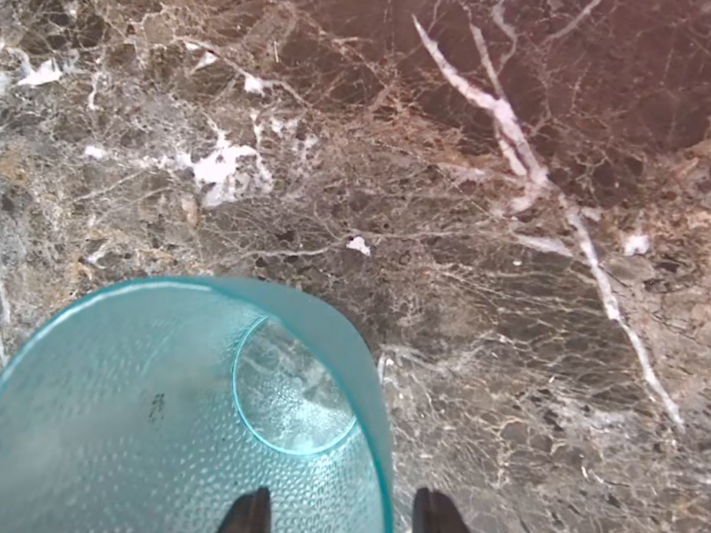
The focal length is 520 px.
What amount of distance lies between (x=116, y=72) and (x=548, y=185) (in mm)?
181

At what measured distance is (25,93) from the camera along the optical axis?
0.708ft

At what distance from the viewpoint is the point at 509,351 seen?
0.647ft

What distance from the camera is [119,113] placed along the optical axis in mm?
212

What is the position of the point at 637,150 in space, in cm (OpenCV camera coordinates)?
(10.3, -4.0, 19.2)

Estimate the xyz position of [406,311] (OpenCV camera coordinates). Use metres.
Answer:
(0.019, 0.016, 0.201)

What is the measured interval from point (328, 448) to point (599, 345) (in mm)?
106

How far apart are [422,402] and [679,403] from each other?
90 mm

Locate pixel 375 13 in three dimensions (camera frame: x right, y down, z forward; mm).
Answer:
(8, -94, 200)

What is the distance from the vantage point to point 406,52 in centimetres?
19.9

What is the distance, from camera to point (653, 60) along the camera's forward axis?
191 mm

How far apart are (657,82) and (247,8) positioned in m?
0.161

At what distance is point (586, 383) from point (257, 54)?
0.173m

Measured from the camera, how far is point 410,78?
19.9 cm

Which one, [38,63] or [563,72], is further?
[38,63]

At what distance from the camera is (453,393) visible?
0.199m

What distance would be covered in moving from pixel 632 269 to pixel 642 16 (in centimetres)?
8.8

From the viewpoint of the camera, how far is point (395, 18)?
7.86 inches

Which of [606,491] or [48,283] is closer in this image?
[606,491]

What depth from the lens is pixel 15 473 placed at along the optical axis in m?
0.099
